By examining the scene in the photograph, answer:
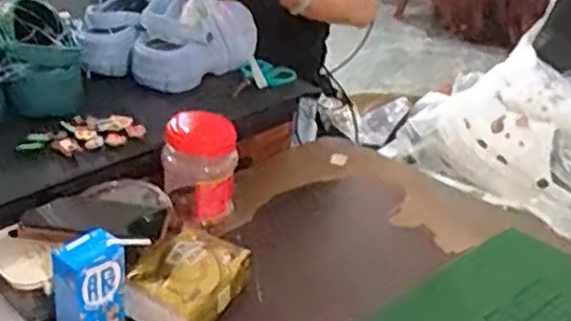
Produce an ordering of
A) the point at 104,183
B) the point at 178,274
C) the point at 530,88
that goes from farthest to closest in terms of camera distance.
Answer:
the point at 530,88 > the point at 104,183 > the point at 178,274

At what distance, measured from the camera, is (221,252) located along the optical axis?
75.8 centimetres

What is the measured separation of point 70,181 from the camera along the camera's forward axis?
80.2cm

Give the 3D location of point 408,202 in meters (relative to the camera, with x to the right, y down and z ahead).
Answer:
(0.170, 0.062, 1.028)

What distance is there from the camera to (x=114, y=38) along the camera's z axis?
1.01 metres

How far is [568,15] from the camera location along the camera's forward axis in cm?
149.7

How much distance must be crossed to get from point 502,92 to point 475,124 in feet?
0.27

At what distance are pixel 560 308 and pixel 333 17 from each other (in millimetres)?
643

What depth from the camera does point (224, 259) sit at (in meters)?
0.75

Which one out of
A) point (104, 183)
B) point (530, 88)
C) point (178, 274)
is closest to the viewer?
point (178, 274)

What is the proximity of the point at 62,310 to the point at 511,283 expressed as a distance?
0.53 meters

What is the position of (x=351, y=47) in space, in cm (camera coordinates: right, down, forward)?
(13.3, -24.1, 154.7)

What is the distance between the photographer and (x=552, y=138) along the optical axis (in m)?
1.14

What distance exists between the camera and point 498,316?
813mm

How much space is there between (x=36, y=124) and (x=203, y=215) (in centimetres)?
26.1

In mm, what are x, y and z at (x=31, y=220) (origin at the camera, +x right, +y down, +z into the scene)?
(-291, 68, 751)

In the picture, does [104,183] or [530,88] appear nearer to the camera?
[104,183]

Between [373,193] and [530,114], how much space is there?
27.2cm

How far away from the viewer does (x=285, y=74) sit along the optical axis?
3.595 ft

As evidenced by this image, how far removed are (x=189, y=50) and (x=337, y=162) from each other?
28.6 centimetres

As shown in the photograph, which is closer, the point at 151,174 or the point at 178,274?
the point at 178,274

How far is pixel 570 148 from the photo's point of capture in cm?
114.2
